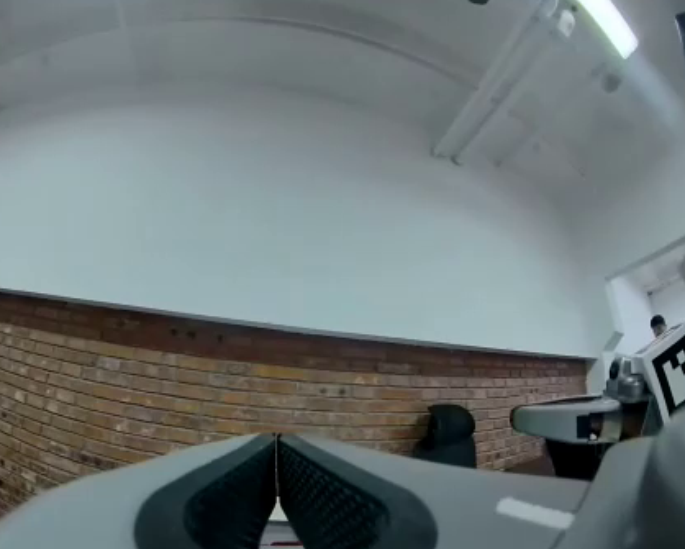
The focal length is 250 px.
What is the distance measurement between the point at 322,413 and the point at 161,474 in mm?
1001

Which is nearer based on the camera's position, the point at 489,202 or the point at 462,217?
the point at 462,217

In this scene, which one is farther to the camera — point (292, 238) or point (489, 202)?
point (489, 202)

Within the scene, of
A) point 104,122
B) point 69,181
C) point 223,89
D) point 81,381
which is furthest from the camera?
point 223,89

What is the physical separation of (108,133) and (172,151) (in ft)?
1.72

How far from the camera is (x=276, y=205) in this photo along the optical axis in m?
1.10

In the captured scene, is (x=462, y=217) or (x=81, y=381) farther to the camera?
(x=462, y=217)

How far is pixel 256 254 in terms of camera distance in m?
0.96

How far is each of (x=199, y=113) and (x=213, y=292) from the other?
1.23m

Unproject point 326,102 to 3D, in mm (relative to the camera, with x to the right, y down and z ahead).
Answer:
(-58, -1284, 1715)

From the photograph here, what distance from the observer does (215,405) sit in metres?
0.77

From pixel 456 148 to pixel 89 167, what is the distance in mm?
2426

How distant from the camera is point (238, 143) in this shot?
48.17 inches

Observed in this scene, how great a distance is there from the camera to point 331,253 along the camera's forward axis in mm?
1092

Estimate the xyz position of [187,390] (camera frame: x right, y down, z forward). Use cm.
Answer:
(-58.3, 44.5, 75.2)

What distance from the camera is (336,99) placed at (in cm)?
178.9

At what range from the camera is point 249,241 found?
974mm

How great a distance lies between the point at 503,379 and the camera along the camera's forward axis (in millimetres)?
1370

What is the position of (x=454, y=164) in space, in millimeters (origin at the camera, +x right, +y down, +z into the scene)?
(889, -854, 1900)

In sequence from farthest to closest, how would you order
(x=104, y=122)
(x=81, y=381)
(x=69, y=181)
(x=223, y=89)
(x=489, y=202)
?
(x=489, y=202)
(x=223, y=89)
(x=104, y=122)
(x=69, y=181)
(x=81, y=381)

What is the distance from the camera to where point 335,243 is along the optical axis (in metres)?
1.12

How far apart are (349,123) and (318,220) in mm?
959

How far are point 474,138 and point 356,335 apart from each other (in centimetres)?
178.7
